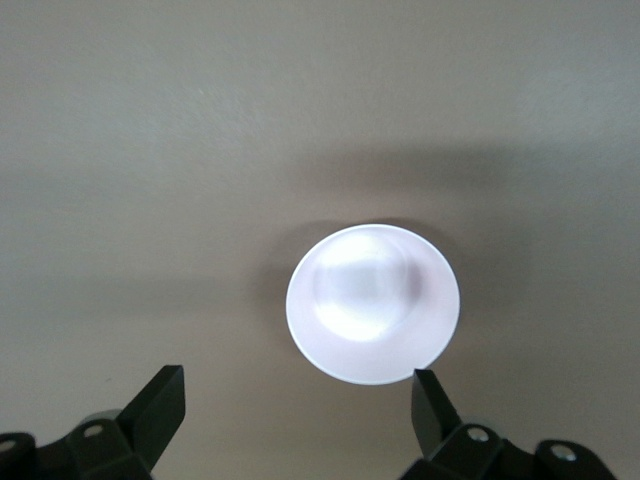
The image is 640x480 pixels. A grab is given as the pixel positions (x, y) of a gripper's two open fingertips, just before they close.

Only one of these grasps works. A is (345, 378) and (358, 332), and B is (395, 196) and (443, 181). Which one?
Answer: A

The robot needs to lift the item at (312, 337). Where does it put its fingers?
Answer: [[415, 278], [459, 266]]

